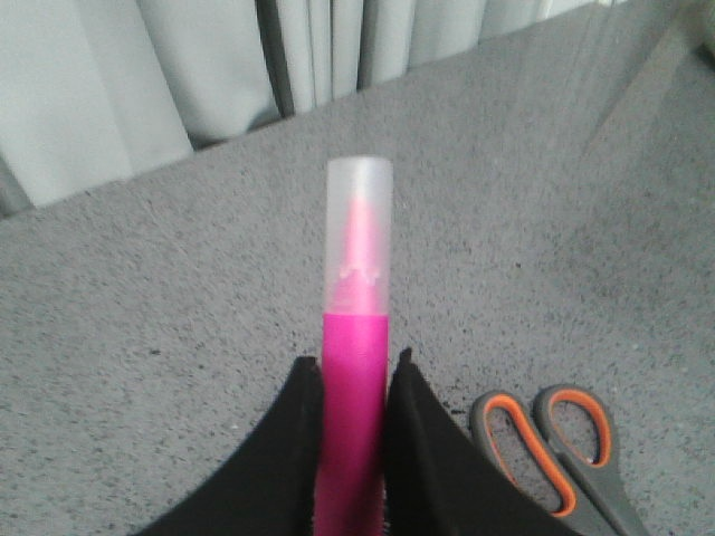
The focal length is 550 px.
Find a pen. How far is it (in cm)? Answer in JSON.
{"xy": [355, 323], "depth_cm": 10.8}
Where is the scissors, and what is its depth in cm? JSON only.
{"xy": [594, 507], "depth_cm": 27.1}
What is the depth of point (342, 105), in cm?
52.5
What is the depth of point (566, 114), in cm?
53.3
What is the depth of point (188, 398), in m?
0.304
